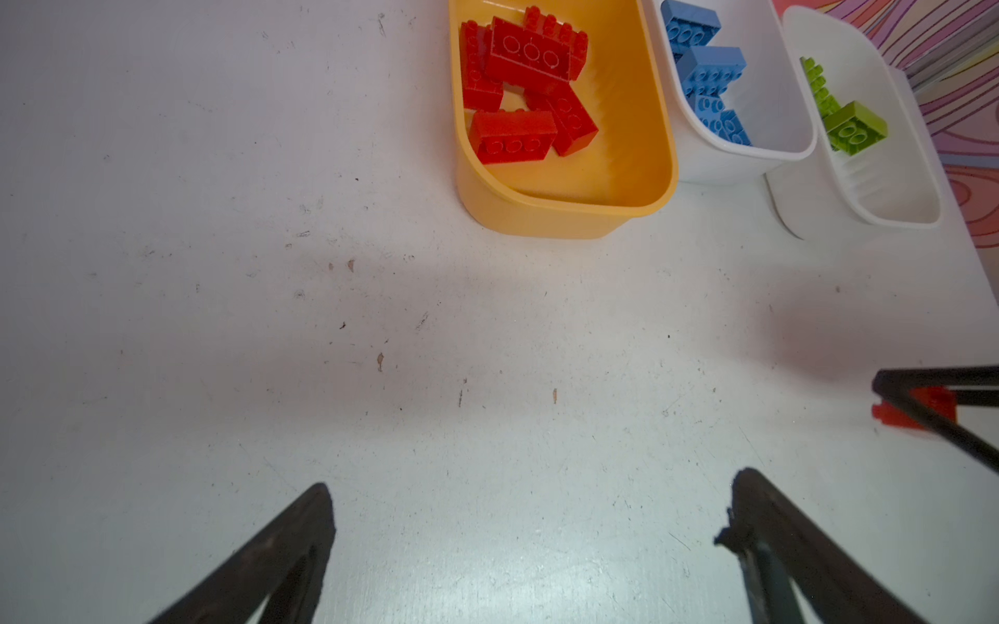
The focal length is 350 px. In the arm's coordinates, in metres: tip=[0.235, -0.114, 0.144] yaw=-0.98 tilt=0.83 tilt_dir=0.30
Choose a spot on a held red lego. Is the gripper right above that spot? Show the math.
Held red lego: at (913, 411)
Spot straight below the gripper: (430, 464)
Gap right in the image ≈ 0.278 m
Gap up in the image ≈ 0.028 m
Image right, in the arm's axes = (cos(yaw), sin(yaw)) = (cos(-0.98), sin(-0.98)) = (0.557, -0.830)
Image up, in the arm's axes = (-sin(yaw), cos(yaw)) = (0.830, 0.557)
Move = gap right × image right + gap up × image up = 0.278 × (0.557, -0.830) + 0.028 × (0.830, 0.557) = (0.178, -0.215) m
Goal = tip + move = (0.235, -0.114) + (0.178, -0.215) = (0.413, -0.329) m
Distance to move = √(0.178² + (-0.215)²) = 0.279 m
Lined up (within 0.02 m)? 0.279 ≥ 0.02, so no
